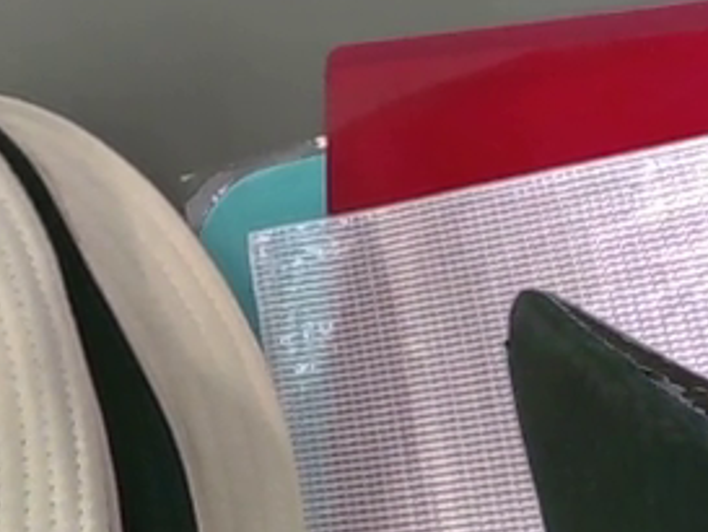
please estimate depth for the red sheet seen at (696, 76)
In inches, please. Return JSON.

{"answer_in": 14}

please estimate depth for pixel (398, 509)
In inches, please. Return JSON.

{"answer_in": 14}

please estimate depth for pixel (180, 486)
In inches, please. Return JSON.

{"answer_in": 9}

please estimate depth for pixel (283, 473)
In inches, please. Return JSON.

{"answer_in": 11}

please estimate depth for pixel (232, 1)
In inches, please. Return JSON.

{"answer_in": 16}

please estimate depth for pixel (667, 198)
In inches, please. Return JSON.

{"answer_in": 14}

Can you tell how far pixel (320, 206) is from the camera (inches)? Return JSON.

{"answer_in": 15}

